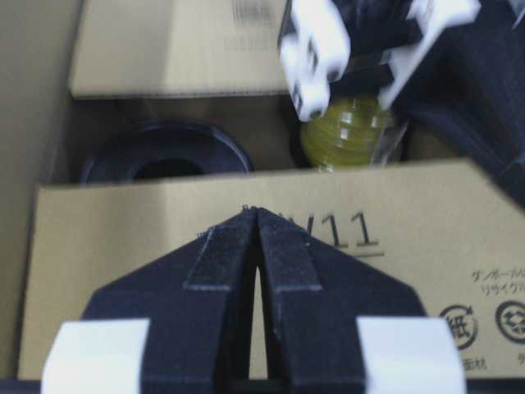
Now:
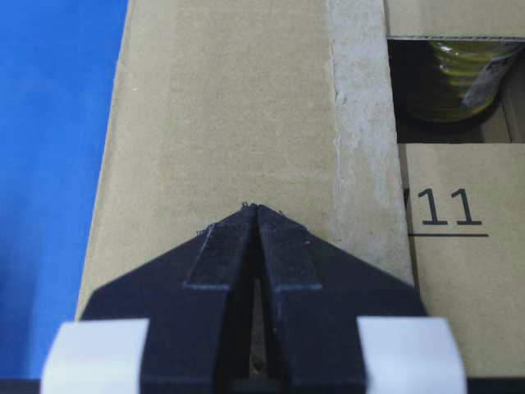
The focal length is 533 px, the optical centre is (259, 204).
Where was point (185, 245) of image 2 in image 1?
on the gripper
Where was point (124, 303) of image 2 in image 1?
on the gripper
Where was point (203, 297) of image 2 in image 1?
on the gripper
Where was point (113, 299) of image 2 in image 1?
on the gripper
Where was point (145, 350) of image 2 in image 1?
on the gripper
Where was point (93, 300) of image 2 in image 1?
on the gripper
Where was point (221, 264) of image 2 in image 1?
on the gripper
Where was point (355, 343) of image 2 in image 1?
on the gripper
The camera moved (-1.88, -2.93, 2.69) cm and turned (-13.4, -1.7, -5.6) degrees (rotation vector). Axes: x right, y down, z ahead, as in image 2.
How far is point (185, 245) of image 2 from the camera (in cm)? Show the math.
Match in image 1: it moves with the camera, so can't triangulate
Estimated depth ≈ 11.5 cm
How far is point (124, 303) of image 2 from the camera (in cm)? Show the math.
Match in image 1: it moves with the camera, so can't triangulate
Estimated depth ≈ 9.1 cm
